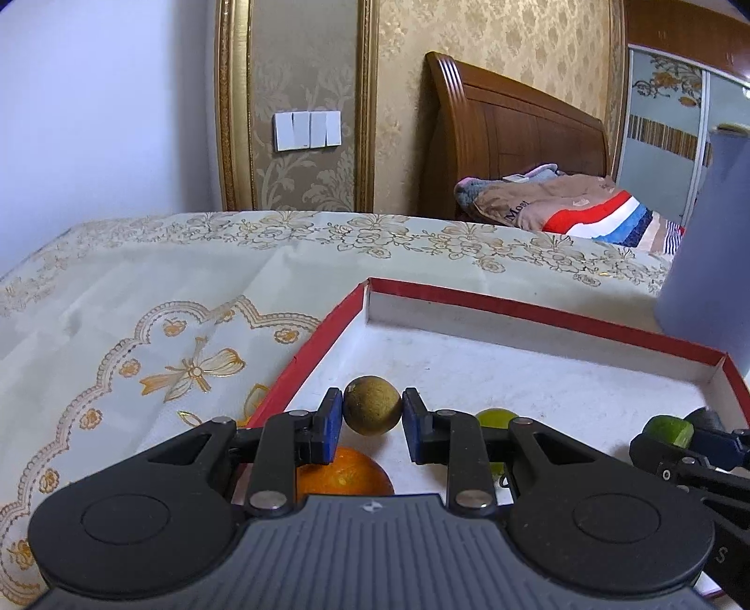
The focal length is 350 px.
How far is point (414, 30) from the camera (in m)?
0.80
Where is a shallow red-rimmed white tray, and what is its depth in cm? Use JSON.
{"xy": [553, 319], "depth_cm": 22.3}
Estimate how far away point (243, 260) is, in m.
0.34
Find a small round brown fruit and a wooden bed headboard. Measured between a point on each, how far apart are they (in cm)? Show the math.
Small round brown fruit: at (373, 412), depth ≈ 13.9 cm
Wooden bed headboard: at (511, 141), depth ≈ 112.4 cm
Offset in the image plane ≈ 85.4 cm
Depth offset = 112.4 − 13.9 = 98.5 cm
Total distance = √(offset in the image plane² + depth offset²) = √(85.4² + 98.5²) = 130.4 cm
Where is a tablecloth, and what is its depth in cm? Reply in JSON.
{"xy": [141, 329], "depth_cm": 24.2}
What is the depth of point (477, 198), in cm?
92.2
